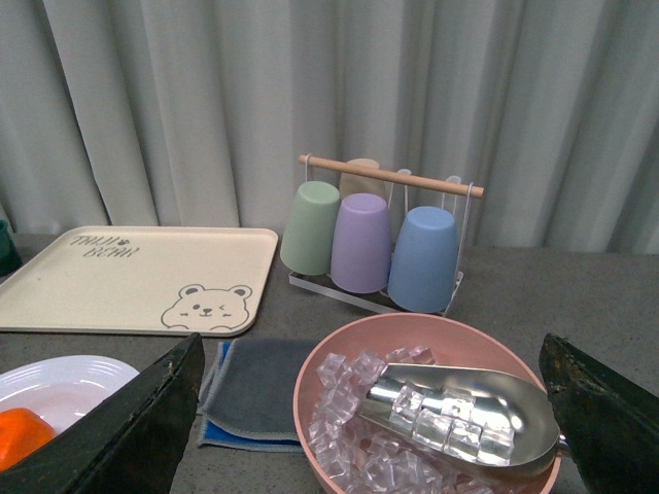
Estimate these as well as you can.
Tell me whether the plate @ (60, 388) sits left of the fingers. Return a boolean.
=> true
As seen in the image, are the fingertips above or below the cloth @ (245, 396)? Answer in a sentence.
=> The fingertips appear above the cloth @ (245, 396) in the image.
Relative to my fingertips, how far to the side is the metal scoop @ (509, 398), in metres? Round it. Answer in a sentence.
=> The left/right displacement of the metal scoop @ (509, 398) relative to the tool tip is 0.13m right.
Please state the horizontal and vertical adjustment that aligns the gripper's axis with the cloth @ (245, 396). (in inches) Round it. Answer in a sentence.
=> The sideways and vertical offset from the gripper's axis to the cloth @ (245, 396) is 4in left and 11in down.
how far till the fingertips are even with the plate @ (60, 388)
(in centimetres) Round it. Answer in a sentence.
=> Depth-wise, along the approach, the plate @ (60, 388) lies in front of the fingers by 22cm.
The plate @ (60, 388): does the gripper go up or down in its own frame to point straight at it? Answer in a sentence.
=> For pointing at the plate @ (60, 388), the required vertical shift in the gripper's own frame is down.
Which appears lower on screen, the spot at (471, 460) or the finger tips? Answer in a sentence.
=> In the photo, the spot at (471, 460) appears lower than the finger tips.
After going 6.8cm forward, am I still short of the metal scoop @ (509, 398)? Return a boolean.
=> true
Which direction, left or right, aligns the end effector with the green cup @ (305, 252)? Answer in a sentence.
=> From the hand's current position, the green cup @ (305, 252) is to the left.
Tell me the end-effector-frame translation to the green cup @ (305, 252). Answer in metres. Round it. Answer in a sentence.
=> The hand-frame displacement from the fingertips to the green cup @ (305, 252) is 0.04m left, 0.20m down and 0.38m forward.
